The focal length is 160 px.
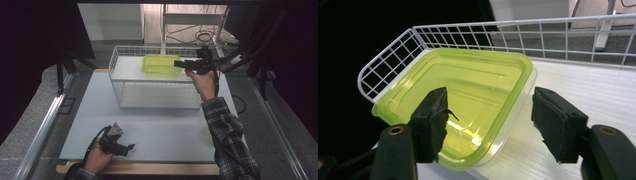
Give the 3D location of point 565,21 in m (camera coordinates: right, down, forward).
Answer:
(0.086, -0.066, 0.157)

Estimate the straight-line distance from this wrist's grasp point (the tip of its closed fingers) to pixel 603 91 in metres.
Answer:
0.112

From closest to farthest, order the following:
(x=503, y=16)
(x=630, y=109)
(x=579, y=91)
(x=630, y=109)
(x=579, y=91)
(x=503, y=16)

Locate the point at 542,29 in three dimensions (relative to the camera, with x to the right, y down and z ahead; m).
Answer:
(0.678, -0.619, 1.668)

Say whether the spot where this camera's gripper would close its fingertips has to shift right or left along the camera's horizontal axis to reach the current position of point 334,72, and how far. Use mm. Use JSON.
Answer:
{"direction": "left", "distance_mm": 844}

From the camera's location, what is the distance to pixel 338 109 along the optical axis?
1.006 meters

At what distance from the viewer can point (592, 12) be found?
58.93 inches

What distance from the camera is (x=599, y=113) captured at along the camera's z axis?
0.136m

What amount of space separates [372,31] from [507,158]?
1236mm

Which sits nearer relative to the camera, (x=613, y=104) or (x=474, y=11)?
(x=613, y=104)

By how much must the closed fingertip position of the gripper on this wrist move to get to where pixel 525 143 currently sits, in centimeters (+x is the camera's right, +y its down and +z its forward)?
(3.4, 4.0, 3.1)

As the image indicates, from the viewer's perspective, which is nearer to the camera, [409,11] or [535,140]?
[535,140]

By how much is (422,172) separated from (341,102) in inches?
37.65

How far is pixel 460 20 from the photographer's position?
5.043 ft

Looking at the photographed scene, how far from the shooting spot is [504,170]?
0.134 m

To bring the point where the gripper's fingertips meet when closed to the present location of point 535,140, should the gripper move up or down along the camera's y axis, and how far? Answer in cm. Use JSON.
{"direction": "down", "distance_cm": 3.8}

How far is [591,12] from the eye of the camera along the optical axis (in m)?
1.506

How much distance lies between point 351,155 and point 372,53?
72.4cm

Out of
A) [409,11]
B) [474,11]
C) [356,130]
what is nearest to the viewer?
[356,130]

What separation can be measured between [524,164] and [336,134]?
4.302 ft

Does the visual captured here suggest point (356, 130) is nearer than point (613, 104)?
No

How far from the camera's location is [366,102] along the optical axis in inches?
44.39

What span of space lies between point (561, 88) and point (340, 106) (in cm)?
127.4

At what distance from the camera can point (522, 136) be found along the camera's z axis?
0.485ft

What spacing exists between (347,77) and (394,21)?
0.488m

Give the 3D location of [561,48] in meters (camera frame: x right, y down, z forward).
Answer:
(0.737, -0.361, 1.412)

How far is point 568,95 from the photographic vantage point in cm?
15.8
